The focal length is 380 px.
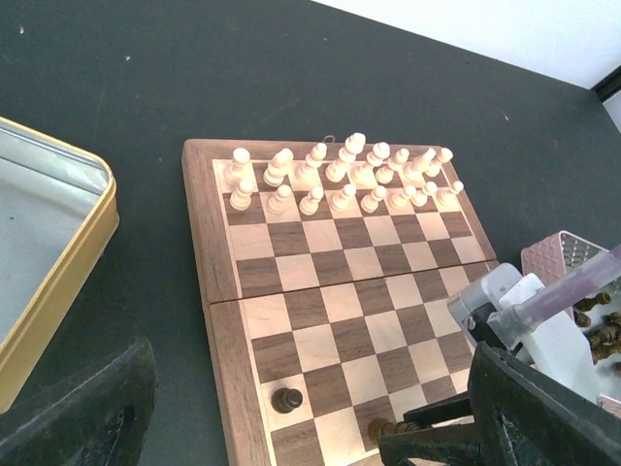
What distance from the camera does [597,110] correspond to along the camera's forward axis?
0.722 m

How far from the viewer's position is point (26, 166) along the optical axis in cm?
27.4

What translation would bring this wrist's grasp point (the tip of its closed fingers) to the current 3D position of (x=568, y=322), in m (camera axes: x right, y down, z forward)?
(0.115, 0.006, 0.075)

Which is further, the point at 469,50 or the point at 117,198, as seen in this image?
the point at 469,50

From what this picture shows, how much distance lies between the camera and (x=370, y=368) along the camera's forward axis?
0.920ft

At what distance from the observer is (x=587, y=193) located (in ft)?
1.838

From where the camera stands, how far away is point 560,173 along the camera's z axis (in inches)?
21.99

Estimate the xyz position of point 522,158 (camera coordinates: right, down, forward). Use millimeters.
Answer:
(300, -110, 538)

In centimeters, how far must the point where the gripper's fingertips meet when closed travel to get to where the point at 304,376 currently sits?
17.7

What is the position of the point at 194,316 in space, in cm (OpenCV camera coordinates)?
(-8.6, 5.9, 27.7)

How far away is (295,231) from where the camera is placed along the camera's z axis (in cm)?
31.1

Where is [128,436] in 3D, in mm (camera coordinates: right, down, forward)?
(-40, 44, 82)

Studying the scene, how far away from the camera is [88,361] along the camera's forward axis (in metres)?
0.240

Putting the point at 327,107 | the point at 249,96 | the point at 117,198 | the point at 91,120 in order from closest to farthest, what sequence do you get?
1. the point at 117,198
2. the point at 91,120
3. the point at 249,96
4. the point at 327,107

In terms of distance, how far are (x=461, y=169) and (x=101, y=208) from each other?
0.401 metres

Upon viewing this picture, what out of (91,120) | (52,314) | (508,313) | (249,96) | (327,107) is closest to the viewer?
(508,313)

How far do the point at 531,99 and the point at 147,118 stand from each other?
0.609m

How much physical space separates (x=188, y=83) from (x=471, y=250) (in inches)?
12.82

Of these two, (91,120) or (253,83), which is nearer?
(91,120)

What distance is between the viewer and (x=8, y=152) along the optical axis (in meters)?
0.264

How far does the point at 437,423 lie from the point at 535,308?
0.115 meters

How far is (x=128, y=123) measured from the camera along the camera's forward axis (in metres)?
0.330

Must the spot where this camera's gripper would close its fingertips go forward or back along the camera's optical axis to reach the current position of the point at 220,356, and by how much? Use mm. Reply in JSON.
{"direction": "forward", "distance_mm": 151}

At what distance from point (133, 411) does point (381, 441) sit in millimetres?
177

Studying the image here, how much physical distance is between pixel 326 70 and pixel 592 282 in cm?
40.0

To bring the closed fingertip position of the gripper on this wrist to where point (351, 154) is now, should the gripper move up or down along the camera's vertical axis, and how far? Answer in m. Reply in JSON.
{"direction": "up", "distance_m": 0.102}

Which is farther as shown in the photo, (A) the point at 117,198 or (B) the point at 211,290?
(A) the point at 117,198
